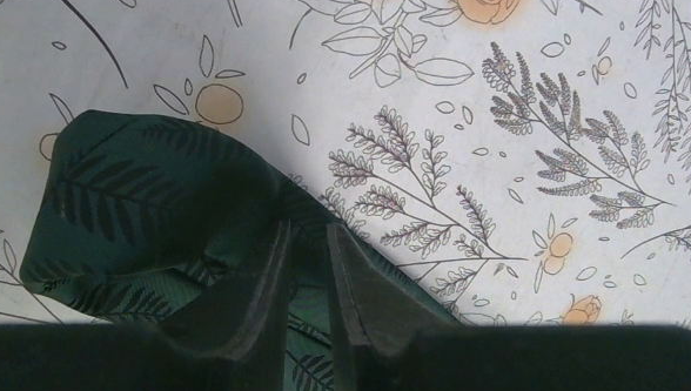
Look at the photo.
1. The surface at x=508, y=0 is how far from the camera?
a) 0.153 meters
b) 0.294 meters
a
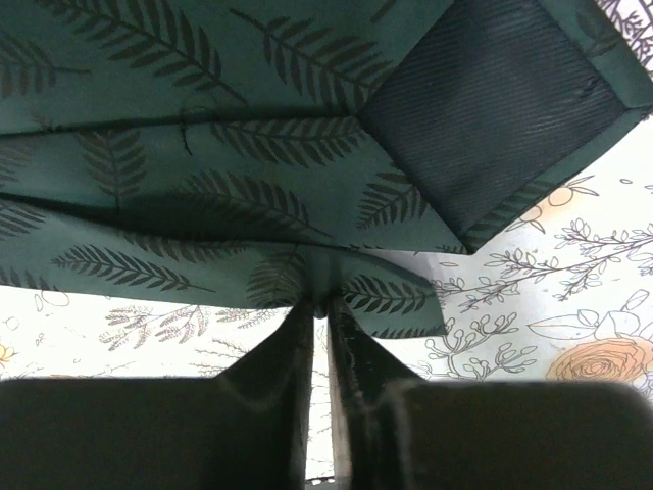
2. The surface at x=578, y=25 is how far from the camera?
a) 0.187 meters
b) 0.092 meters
b
